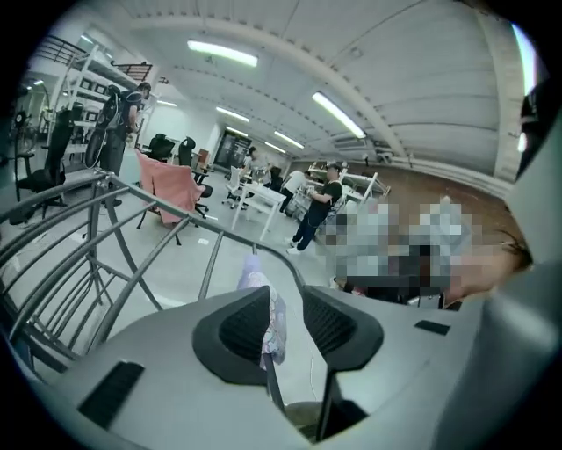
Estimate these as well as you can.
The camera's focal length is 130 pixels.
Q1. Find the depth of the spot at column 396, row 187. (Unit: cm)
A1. 224.9 centimeters.

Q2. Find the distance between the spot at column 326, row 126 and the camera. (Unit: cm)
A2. 296.1 centimeters.

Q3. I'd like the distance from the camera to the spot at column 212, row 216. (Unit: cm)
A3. 216.6 centimeters.

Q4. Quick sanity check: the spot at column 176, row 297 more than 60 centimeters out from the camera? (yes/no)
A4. Yes.

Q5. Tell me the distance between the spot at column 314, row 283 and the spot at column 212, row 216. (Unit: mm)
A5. 2013 millimeters.

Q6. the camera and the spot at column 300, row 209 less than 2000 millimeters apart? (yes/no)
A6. No.

